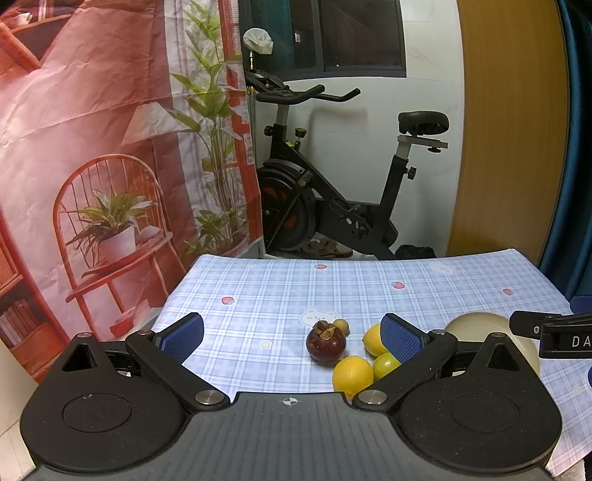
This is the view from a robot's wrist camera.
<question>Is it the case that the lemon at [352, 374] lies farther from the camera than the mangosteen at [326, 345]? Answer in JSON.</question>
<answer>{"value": false}</answer>
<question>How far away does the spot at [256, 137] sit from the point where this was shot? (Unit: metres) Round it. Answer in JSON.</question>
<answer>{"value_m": 1.52}</answer>
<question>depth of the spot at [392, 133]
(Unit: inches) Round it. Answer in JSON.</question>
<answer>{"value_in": 48}</answer>
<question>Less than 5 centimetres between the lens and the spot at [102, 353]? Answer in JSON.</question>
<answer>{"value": false}</answer>
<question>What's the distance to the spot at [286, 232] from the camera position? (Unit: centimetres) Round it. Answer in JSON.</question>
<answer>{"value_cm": 147}</answer>
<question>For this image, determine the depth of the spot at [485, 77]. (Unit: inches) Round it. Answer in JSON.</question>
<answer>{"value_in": 18}</answer>
